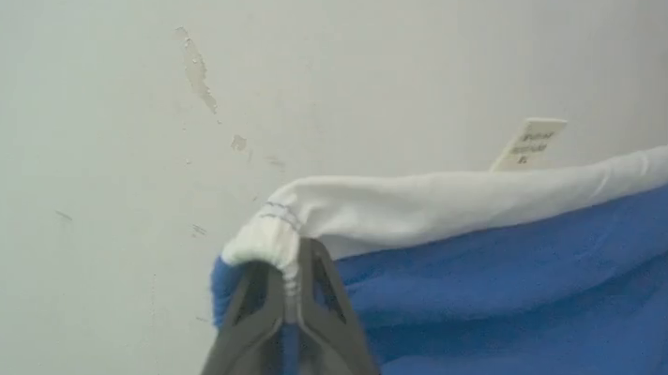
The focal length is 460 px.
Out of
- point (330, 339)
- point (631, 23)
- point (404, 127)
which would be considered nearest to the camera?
point (330, 339)

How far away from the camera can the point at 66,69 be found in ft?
1.346

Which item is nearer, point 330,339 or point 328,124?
point 330,339

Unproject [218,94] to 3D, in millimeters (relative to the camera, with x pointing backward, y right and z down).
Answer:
(-470, -118, -94)

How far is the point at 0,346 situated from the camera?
14.91 inches

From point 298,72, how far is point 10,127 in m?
0.280

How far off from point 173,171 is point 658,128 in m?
0.728

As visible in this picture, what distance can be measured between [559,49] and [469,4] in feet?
0.524

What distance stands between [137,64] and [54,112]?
0.087 meters

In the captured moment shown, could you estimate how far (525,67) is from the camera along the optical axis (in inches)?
25.33

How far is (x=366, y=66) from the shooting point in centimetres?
54.0

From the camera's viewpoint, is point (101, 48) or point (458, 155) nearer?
point (101, 48)

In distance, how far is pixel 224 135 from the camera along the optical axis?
0.474 metres

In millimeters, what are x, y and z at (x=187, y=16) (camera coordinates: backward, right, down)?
(-456, -145, -168)

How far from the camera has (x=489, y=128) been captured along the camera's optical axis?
614 millimetres

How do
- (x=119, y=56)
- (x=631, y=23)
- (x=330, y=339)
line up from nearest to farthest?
(x=330, y=339) < (x=119, y=56) < (x=631, y=23)

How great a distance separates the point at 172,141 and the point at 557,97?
519mm

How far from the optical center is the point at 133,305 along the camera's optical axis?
43.3 cm

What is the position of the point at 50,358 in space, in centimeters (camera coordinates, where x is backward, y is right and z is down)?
(-39.7, -26.1, 15.8)

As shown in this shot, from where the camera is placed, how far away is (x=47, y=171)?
402mm

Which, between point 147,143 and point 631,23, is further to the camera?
point 631,23

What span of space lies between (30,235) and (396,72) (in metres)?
0.421

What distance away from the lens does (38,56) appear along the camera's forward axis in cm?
40.0
